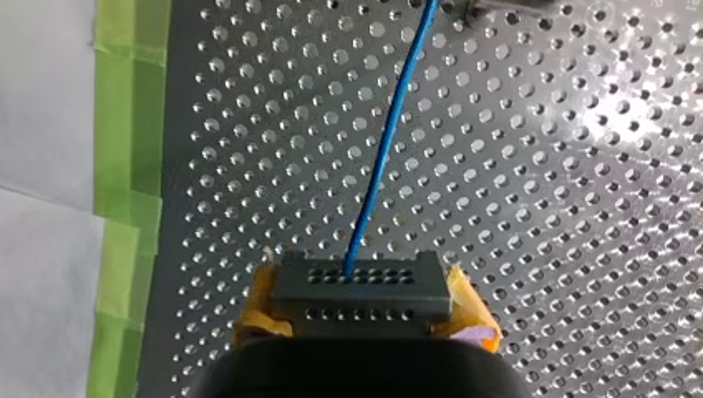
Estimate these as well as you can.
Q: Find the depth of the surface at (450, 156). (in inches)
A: 13.1
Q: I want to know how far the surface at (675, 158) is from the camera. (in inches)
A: 12.6
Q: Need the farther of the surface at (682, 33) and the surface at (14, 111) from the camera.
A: surface at (14, 111)
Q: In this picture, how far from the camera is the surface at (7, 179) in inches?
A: 14.7
